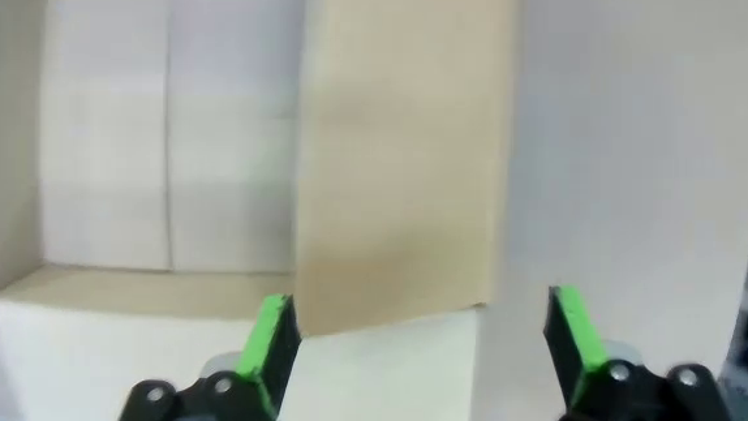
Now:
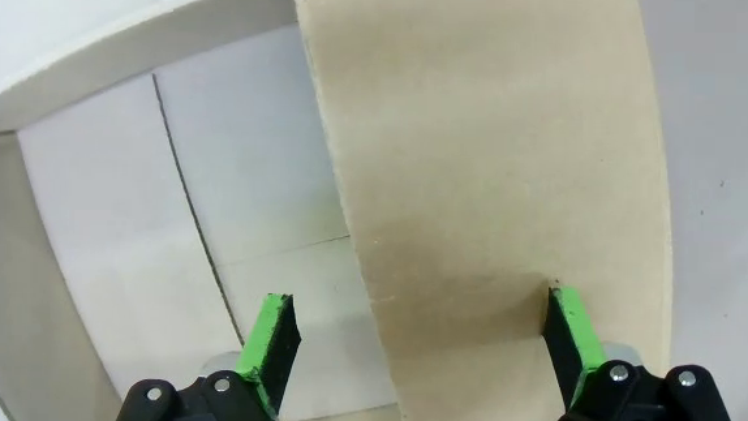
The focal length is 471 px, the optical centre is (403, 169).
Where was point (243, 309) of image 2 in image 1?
[175, 158]
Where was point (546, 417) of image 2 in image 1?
[389, 214]
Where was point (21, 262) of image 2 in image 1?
[17, 67]
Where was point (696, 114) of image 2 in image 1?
[558, 109]
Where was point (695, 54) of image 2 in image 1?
[566, 66]
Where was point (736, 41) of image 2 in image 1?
[605, 68]
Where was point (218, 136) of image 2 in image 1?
[207, 20]
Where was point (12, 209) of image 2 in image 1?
[27, 26]
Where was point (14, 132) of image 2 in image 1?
out of view
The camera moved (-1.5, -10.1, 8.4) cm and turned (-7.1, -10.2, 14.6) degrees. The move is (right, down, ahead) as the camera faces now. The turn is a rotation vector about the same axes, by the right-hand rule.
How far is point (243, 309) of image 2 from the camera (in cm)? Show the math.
Same point in image 1: (175, 158)
Lens distortion: too large to triangulate
Depth: about 27.2 cm
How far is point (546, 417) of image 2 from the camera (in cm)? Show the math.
Same point in image 1: (389, 214)
Lens distortion: too large to triangulate
Depth: about 15.0 cm
